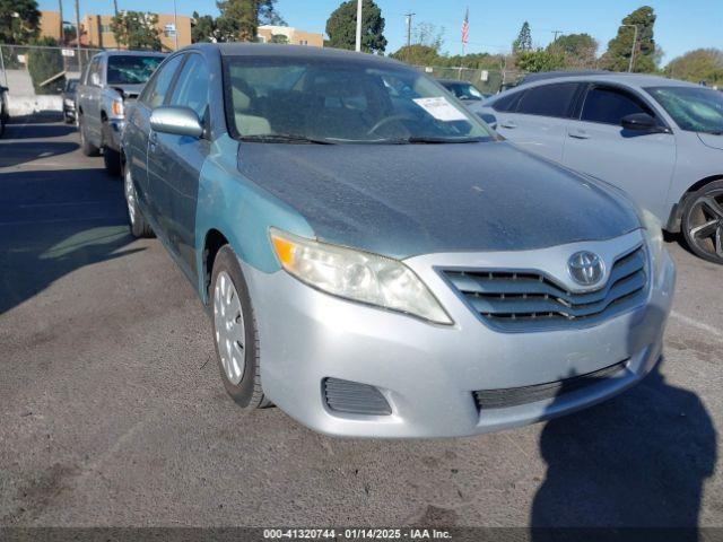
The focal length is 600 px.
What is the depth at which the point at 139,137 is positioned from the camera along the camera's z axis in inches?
175

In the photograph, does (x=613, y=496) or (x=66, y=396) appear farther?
(x=66, y=396)

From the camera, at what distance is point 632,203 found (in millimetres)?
2787

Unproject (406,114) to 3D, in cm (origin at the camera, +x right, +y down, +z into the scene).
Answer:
(26, -91, 347)

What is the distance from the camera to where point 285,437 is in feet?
8.27

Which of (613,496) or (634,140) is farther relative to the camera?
(634,140)

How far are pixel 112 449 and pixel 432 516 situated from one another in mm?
1302

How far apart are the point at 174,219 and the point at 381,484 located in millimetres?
1943

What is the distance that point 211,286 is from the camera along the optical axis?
2764 millimetres

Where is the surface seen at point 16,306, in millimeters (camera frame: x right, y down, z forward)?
(-2219, 229, 3834)

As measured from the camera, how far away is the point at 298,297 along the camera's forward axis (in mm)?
2004

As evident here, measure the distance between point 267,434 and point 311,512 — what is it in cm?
51

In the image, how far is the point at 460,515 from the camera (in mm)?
2135

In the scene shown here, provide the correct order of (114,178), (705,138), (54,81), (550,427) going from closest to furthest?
1. (550,427)
2. (705,138)
3. (114,178)
4. (54,81)

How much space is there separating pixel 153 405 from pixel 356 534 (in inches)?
47.5

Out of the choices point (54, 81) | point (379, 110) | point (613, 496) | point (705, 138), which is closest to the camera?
point (613, 496)

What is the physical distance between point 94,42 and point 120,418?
81.1m

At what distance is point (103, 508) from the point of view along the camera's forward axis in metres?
2.10

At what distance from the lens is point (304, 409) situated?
208 centimetres

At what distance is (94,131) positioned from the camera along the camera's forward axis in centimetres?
912

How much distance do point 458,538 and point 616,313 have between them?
3.25 feet

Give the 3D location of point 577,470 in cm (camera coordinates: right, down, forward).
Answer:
(87, 80, 238)

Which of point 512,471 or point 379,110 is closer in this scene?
point 512,471
